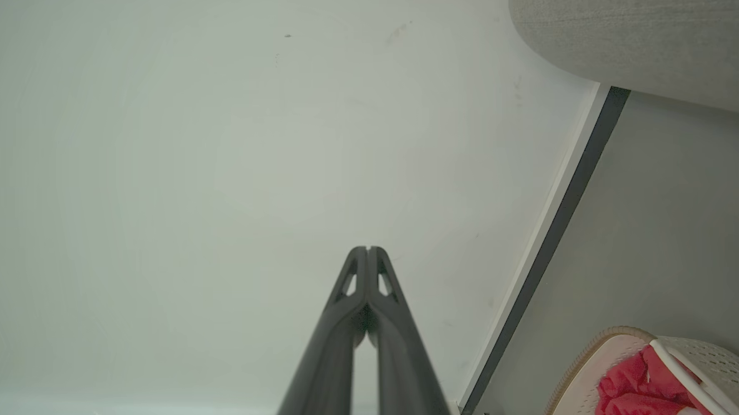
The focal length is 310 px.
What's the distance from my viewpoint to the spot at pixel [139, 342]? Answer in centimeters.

Roughly 75.5cm from the viewpoint.

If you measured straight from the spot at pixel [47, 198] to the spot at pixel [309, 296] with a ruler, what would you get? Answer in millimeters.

roughly 553mm

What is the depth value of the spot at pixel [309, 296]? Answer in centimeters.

About 72.0cm from the camera.

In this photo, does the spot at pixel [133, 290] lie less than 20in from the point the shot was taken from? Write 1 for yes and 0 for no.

0

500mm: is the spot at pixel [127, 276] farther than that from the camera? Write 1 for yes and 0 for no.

1

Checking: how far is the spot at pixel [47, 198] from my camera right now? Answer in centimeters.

Looks like 56.7cm.

